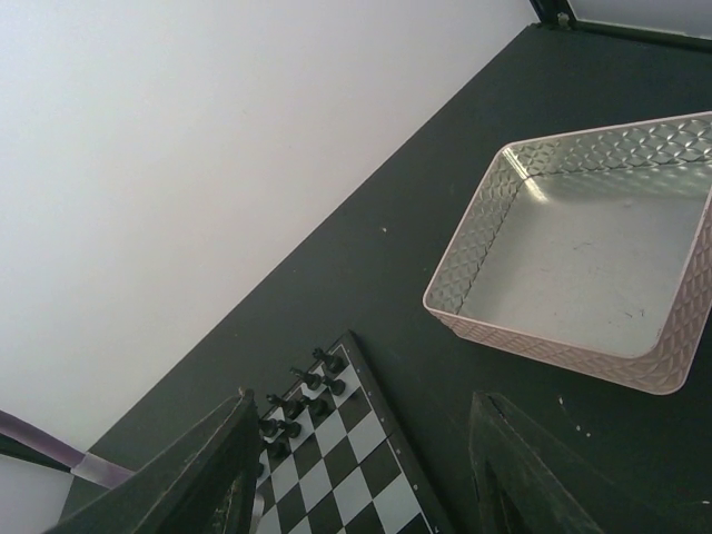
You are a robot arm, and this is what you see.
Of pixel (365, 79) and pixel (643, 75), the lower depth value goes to pixel (643, 75).
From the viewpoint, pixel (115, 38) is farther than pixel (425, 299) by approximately 18 centimetres.
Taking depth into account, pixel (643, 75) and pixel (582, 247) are 19 centimetres apart.
